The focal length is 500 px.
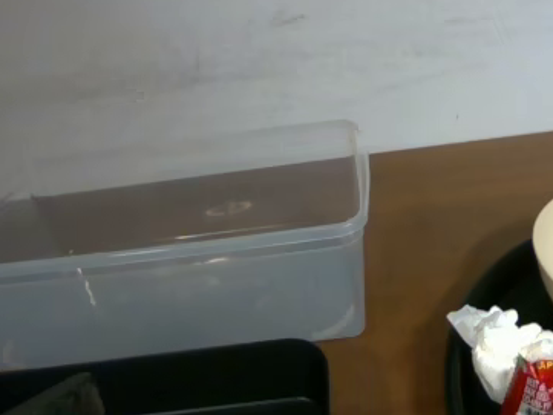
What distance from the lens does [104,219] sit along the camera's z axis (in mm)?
510

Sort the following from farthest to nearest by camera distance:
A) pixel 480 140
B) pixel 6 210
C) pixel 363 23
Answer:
pixel 480 140
pixel 363 23
pixel 6 210

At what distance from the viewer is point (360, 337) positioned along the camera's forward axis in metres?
0.339

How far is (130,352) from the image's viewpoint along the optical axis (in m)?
0.357

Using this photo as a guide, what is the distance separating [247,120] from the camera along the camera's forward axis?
610mm

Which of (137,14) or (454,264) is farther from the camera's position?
(137,14)

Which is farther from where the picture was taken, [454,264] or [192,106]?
[192,106]

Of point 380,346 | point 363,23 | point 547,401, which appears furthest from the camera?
point 363,23

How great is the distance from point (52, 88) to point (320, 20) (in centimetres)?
31.5

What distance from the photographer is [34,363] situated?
14.65 inches

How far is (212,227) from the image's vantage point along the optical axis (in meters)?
0.502

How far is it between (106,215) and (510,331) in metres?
0.386

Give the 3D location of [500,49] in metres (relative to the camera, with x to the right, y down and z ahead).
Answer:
(0.255, -0.181, 0.541)

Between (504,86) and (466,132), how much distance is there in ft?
0.227

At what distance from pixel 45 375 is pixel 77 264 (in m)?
0.068

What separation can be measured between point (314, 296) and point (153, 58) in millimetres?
383

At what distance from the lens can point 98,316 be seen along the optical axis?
1.097 ft

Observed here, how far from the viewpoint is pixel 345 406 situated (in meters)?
0.292

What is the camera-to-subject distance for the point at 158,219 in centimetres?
50.4

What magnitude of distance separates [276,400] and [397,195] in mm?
273

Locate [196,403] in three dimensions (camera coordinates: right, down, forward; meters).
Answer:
(-0.048, 0.120, 0.311)

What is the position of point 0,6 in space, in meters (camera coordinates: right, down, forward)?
(-0.284, -0.209, 0.571)

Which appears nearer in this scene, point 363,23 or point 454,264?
point 454,264
